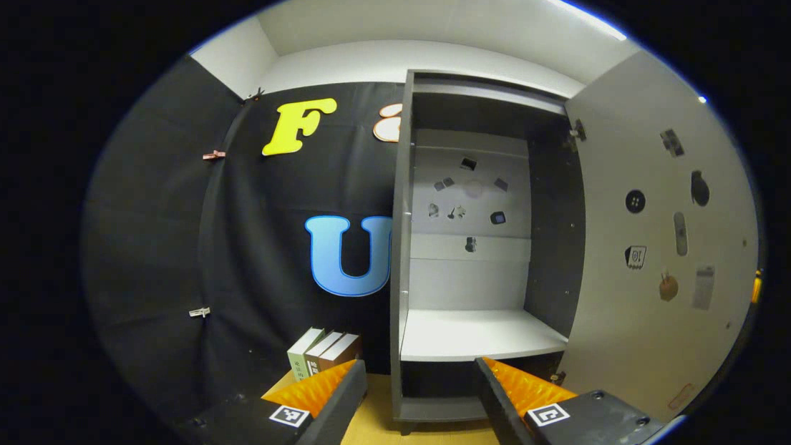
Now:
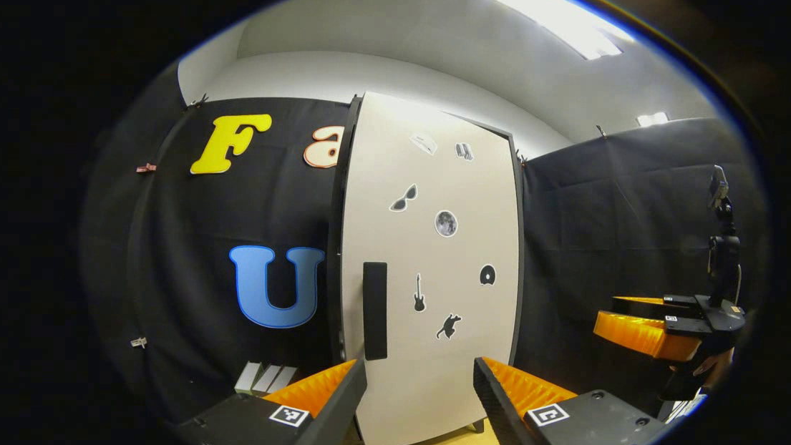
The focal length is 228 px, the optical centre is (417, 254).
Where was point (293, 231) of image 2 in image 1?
[368, 201]
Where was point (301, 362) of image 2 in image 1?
[363, 330]
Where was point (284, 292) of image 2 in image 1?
[358, 260]
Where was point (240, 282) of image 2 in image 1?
[314, 252]
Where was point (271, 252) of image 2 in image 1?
[346, 222]
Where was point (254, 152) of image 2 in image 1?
[323, 132]
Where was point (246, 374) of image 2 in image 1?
[303, 340]
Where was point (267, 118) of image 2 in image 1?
[331, 101]
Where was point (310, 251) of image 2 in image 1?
[384, 220]
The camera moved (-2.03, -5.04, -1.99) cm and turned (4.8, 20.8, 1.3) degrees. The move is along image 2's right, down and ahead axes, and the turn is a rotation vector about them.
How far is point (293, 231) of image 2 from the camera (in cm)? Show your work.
Same point in image 1: (368, 201)
Lens distortion: too large to triangulate
Depth by eye ≈ 68.5 cm
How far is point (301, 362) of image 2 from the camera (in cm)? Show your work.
Same point in image 1: (363, 330)
Lens distortion: too large to triangulate
Depth by eye ≈ 65.7 cm
